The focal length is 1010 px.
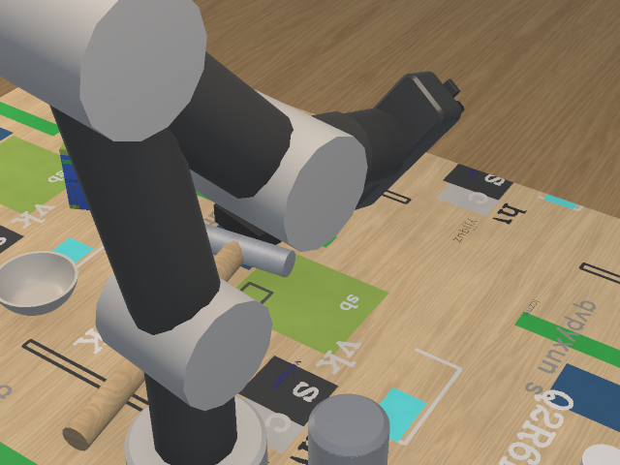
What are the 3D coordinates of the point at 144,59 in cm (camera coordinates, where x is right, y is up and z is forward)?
(-8.2, 8.6, 50.2)

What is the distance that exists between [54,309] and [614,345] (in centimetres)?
50.3

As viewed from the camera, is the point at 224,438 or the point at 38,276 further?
the point at 38,276

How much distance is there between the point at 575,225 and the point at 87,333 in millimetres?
499

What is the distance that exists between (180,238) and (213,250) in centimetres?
37.7

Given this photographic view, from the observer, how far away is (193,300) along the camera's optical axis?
64.1cm

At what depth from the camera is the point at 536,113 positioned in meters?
2.546

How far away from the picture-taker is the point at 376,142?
73.0 centimetres

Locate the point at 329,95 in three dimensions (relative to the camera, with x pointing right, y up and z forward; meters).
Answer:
(0.051, 0.355, 2.616)

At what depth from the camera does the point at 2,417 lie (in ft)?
2.726

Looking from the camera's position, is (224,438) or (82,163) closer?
(82,163)

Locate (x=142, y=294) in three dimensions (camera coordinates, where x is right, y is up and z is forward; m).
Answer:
(-0.104, -0.038, 0.628)

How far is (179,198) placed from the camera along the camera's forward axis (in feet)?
1.931

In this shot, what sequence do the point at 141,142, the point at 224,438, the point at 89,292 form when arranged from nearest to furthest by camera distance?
the point at 141,142 → the point at 224,438 → the point at 89,292

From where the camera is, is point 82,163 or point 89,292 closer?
point 82,163

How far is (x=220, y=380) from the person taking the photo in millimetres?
678

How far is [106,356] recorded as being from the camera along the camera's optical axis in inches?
34.90

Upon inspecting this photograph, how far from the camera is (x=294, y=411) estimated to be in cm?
83.6

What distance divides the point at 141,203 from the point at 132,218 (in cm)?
1.2

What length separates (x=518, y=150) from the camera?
2.413 m

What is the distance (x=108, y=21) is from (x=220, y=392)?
29.7 centimetres

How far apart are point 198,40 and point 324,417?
264 millimetres

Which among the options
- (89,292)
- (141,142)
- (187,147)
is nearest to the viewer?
(141,142)
